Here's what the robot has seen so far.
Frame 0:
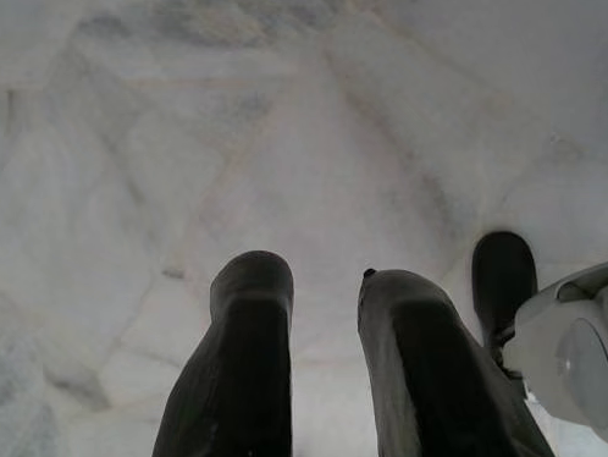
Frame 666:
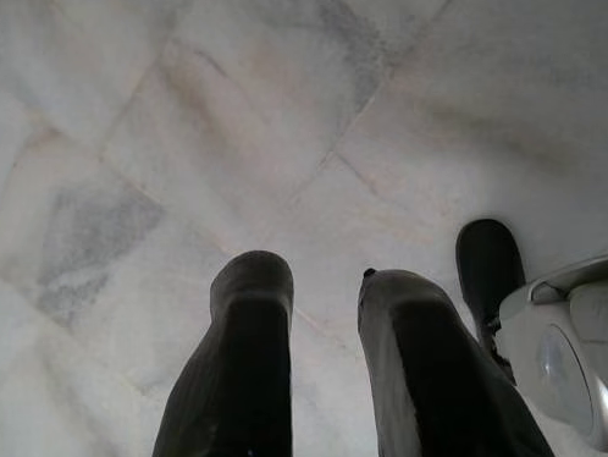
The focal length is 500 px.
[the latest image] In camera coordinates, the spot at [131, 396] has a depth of 720 millimeters.
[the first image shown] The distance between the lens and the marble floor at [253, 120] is 683 millimeters.
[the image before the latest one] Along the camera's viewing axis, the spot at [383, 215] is 649 millimeters out.
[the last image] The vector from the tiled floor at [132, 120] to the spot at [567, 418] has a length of 629 millimeters.
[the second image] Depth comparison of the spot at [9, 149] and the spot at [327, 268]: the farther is the spot at [9, 149].
